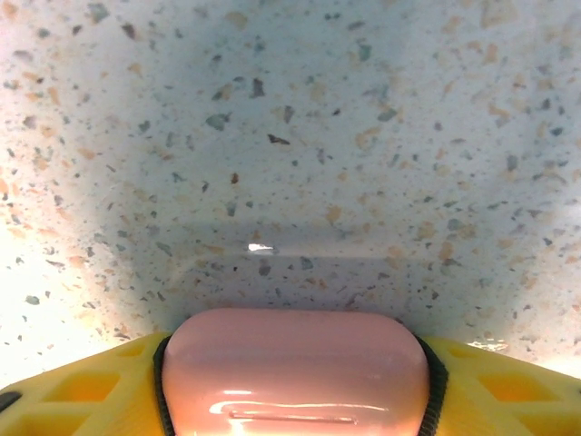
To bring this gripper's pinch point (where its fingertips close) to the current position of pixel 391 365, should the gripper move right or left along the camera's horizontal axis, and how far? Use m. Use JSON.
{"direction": "right", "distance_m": 0.019}

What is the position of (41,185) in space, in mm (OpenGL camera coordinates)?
(-54, 8, -76)

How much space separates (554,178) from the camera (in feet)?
0.23

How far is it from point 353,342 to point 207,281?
0.04 m

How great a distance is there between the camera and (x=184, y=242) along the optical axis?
0.08 m

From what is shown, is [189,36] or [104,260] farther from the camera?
[104,260]

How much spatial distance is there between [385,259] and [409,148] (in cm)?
2.5

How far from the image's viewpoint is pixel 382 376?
72mm

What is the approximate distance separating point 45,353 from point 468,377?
0.358 ft

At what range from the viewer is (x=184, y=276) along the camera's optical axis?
8.5 centimetres

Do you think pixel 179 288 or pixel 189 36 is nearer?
pixel 189 36

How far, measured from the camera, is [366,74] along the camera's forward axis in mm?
63

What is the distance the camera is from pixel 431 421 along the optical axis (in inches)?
3.08

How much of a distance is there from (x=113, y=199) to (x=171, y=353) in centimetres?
3.6

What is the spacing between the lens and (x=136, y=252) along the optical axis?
0.08 meters

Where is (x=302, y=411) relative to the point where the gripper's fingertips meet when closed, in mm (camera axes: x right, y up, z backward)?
(1, -4, 21)

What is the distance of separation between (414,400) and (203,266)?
0.179ft

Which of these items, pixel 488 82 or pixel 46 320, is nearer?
pixel 488 82

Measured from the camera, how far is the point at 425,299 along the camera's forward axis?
0.08 meters

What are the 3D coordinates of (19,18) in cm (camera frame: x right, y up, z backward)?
(-4.8, 3.6, -6.2)

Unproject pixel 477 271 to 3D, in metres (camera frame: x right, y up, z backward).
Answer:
(0.041, -0.011, -0.079)

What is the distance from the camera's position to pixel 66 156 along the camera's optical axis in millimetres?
73

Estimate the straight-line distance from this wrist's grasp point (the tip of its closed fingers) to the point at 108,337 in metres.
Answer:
0.05

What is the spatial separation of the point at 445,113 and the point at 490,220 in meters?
0.03
